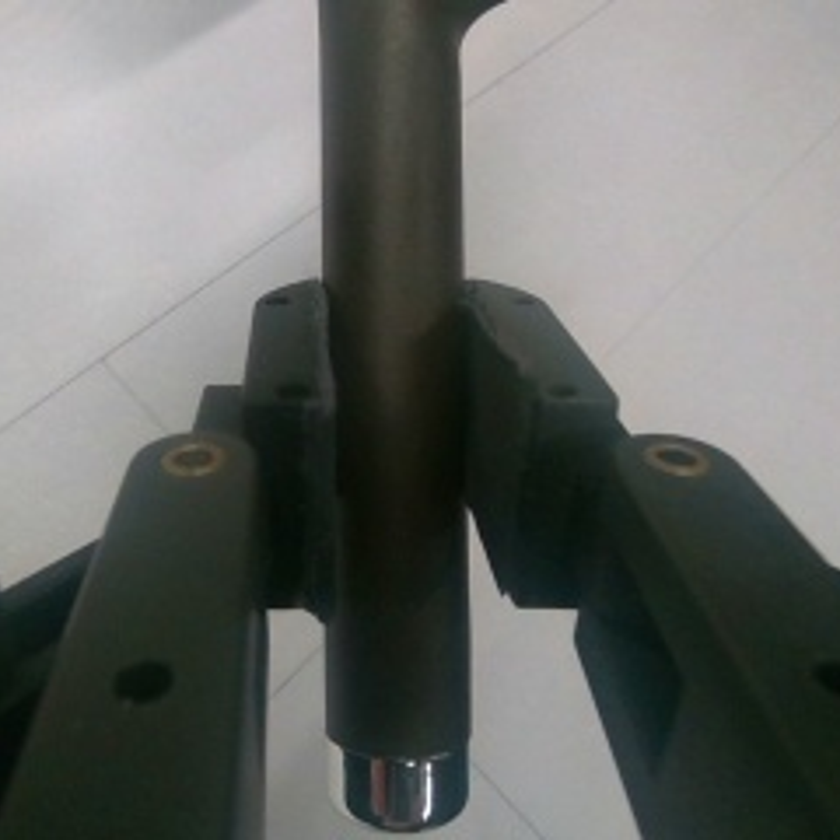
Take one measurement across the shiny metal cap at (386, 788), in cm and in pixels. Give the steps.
Real size ≈ 1.9 cm
Opposite edges: (332, 786), (468, 793)
Size in the image = √((468 - 332)² + (793 - 786)²) = 136 px
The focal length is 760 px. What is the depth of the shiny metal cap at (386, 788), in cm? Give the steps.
Distance = focal length · real size / size in the image = 760 · 1.9 / 136 = 10.6 cm
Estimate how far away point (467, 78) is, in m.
0.259
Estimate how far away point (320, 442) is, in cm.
8.3
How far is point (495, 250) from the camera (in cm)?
23.5
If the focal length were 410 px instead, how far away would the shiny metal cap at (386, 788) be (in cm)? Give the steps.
Distance = focal length · real size / size in the image = 410 · 1.9 / 136 = 5.7 cm
